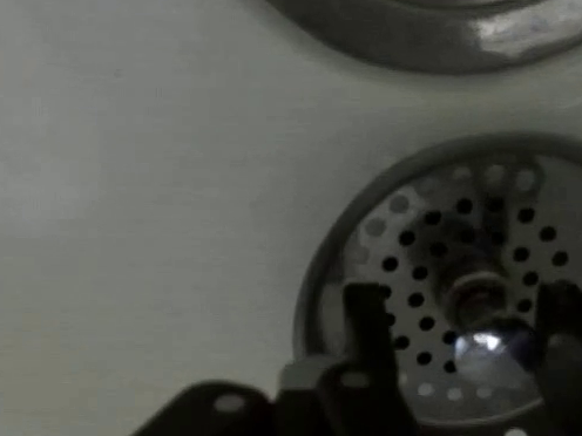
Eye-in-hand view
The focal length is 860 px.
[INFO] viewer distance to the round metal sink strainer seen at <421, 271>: 190 millimeters
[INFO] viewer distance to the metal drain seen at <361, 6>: 181 millimeters
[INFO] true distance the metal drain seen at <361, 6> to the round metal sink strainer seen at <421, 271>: 59 millimeters
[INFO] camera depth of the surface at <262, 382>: 218 millimeters
